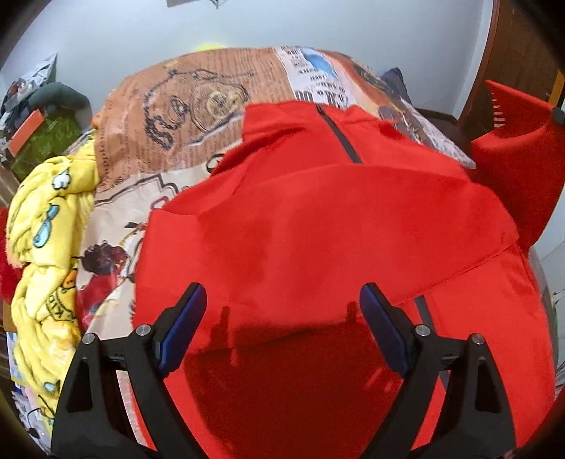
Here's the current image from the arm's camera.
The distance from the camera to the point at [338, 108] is 320 millimetres.
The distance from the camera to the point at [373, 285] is 105 millimetres.
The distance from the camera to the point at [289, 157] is 246 millimetres.
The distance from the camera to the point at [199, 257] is 220 millimetres.
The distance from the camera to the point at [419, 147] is 264 millimetres.
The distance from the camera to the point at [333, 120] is 273 millimetres.
